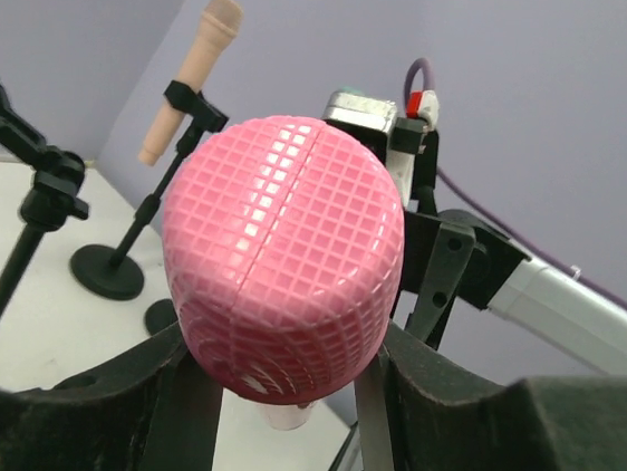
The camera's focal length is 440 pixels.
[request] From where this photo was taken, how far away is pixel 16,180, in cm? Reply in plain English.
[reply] Pixel 16,180 has a depth from the camera of 69.1 cm.
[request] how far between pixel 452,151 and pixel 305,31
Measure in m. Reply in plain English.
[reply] The segment joining pixel 452,151 and pixel 305,31 has a length of 0.318 m.
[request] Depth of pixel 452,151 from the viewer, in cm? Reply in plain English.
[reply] The estimated depth of pixel 452,151 from the camera is 68.2 cm.
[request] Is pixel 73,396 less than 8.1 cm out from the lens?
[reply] yep
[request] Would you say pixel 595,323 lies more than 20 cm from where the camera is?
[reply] yep
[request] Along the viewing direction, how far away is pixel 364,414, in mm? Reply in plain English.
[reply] Pixel 364,414 has a depth from the camera of 109 mm.
